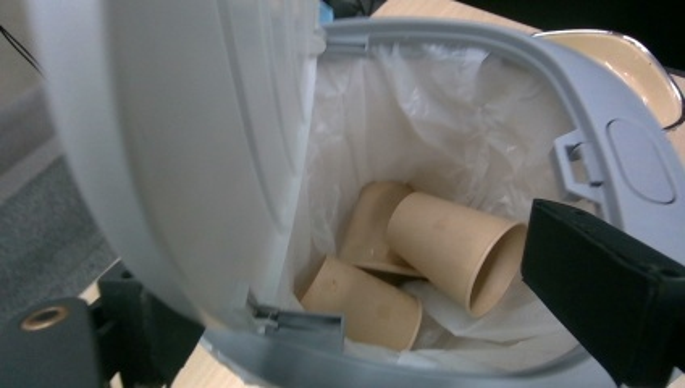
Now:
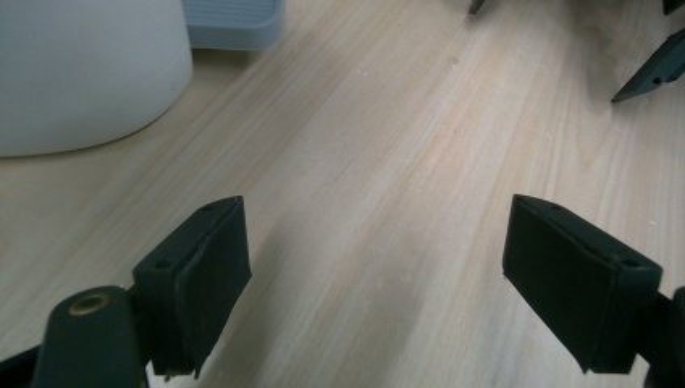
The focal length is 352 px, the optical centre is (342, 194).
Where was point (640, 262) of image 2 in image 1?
on the gripper
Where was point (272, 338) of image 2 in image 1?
out of view
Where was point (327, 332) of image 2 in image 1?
out of view
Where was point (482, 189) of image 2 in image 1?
out of view
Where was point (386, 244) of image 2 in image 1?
out of view
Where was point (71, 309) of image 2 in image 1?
on the gripper
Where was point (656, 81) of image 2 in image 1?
out of view
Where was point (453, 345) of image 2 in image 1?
out of view
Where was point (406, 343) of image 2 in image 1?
out of view
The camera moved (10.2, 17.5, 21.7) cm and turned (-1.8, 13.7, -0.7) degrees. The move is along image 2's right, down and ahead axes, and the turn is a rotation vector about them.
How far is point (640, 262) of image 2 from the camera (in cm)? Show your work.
In image 1: it moves with the camera, so can't triangulate
Depth ~ 6.3 cm
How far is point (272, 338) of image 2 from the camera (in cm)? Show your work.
In image 1: out of view, so can't triangulate
Depth ~ 10.9 cm
